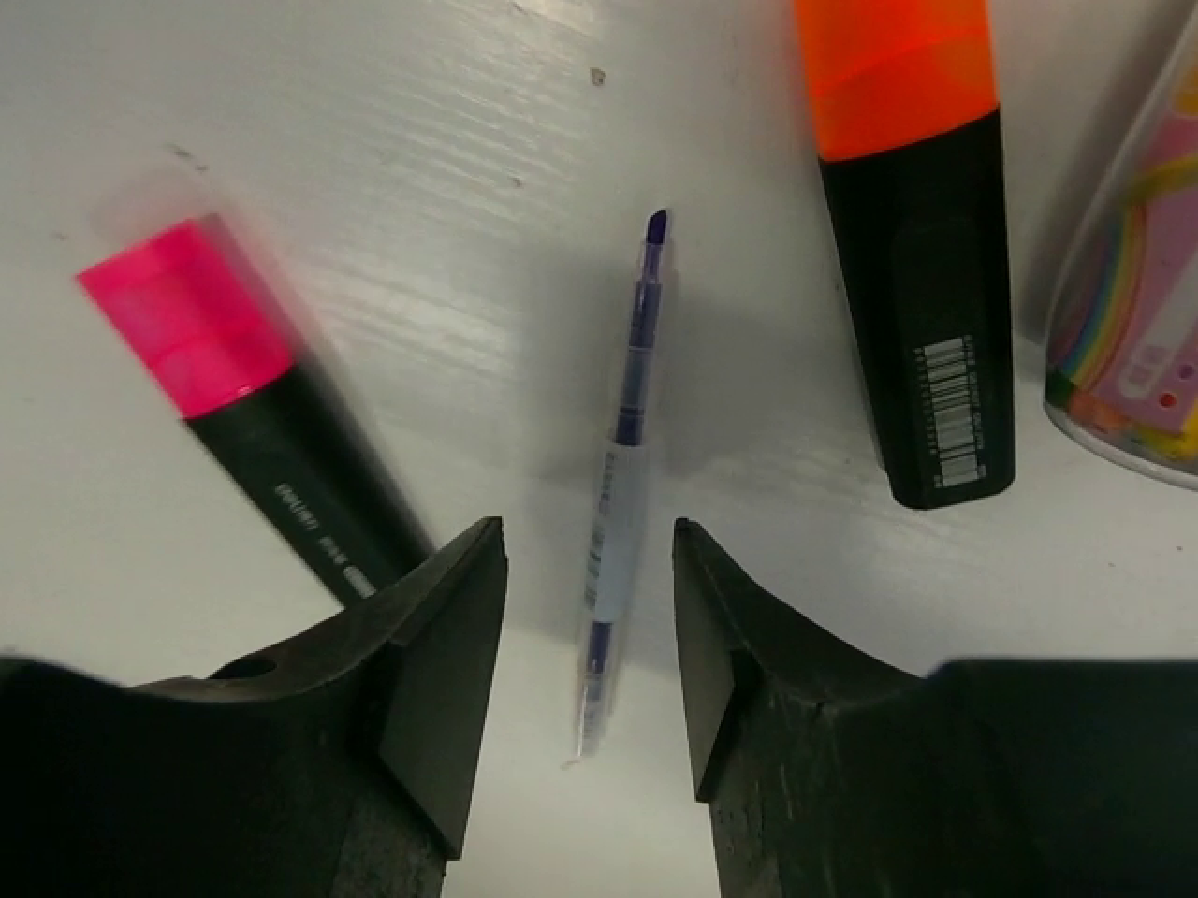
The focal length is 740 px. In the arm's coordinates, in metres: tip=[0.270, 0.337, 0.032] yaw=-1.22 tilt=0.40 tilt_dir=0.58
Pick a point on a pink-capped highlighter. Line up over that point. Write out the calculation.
Pink-capped highlighter: pixel (253, 421)
Where the gripper would land: (596, 494)
Offset right in the image ~ -0.066 m
Offset up in the image ~ 0.023 m
Image right, in the arm's axes = (cos(yaw), sin(yaw)) = (cos(-1.22), sin(-1.22)) = (0.344, -0.939)
Image up, in the arm's axes = (-sin(yaw), cos(yaw)) = (0.939, 0.344)
Move = offset right * image right + offset up * image up = -0.066 * (0.344, -0.939) + 0.023 * (0.939, 0.344) = (-0.001, 0.070) m
Target = tip + move = (0.270, 0.337) + (-0.001, 0.070) = (0.269, 0.407) m
Length of the move = sqrt((-0.001)**2 + 0.070**2) = 0.070 m
Lined up already (within 0.02 m)? 0.070 >= 0.02, so no
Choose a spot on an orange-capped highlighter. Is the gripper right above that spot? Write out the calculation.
Orange-capped highlighter: pixel (908, 246)
Where the gripper would land: (596, 494)
Offset right in the image ~ 0.053 m
Offset up in the image ~ 0.060 m
Image right, in the arm's axes = (cos(yaw), sin(yaw)) = (cos(-1.22), sin(-1.22)) = (0.344, -0.939)
Image up, in the arm's axes = (-sin(yaw), cos(yaw)) = (0.939, 0.344)
Move = offset right * image right + offset up * image up = 0.053 * (0.344, -0.939) + 0.060 * (0.939, 0.344) = (0.075, -0.029) m
Target = tip + move = (0.270, 0.337) + (0.075, -0.029) = (0.345, 0.308) m
Length of the move = sqrt(0.075**2 + (-0.029)**2) = 0.080 m
Lined up (within 0.02 m)? 0.080 >= 0.02, so no
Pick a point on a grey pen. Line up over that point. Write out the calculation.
Grey pen: pixel (618, 487)
Where the gripper would land: (596, 494)
Offset right in the image ~ 0.005 m
Offset up in the image ~ 0.001 m
Image right, in the arm's axes = (cos(yaw), sin(yaw)) = (cos(-1.22), sin(-1.22)) = (0.344, -0.939)
Image up, in the arm's axes = (-sin(yaw), cos(yaw)) = (0.939, 0.344)
Move = offset right * image right + offset up * image up = 0.005 * (0.344, -0.939) + 0.001 * (0.939, 0.344) = (0.003, -0.004) m
Target = tip + move = (0.270, 0.337) + (0.003, -0.004) = (0.273, 0.333) m
Length of the move = sqrt(0.003**2 + (-0.004)**2) = 0.005 m
Lined up already (within 0.02 m)? 0.005 < 0.02, so yes
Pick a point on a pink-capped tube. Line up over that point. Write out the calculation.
Pink-capped tube: pixel (291, 421)
Where the gripper would land: (596, 494)
Offset right in the image ~ -0.060 m
Offset up in the image ~ 0.022 m
Image right, in the arm's axes = (cos(yaw), sin(yaw)) = (cos(-1.22), sin(-1.22)) = (0.344, -0.939)
Image up, in the arm's axes = (-sin(yaw), cos(yaw)) = (0.939, 0.344)
Move = offset right * image right + offset up * image up = -0.060 * (0.344, -0.939) + 0.022 * (0.939, 0.344) = (0.000, 0.064) m
Target = tip + move = (0.270, 0.337) + (0.000, 0.064) = (0.270, 0.401) m
Length of the move = sqrt(0.000**2 + 0.064**2) = 0.064 m
Lined up already (within 0.02 m)? 0.064 >= 0.02, so no
